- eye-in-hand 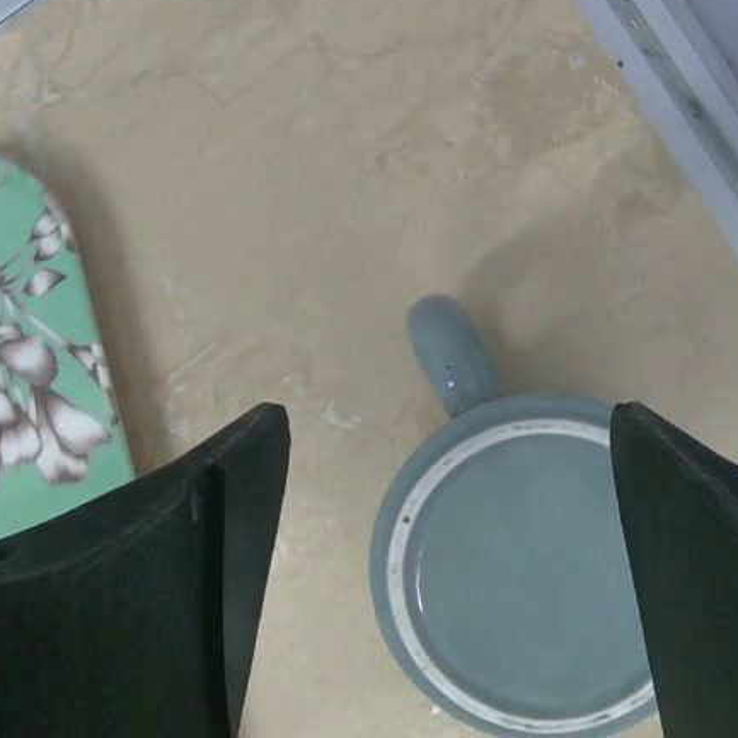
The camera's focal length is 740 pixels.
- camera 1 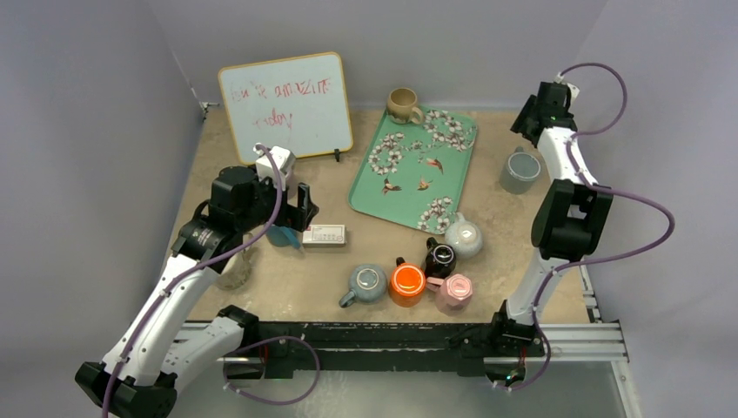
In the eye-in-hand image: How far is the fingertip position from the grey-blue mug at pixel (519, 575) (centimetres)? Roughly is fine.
8
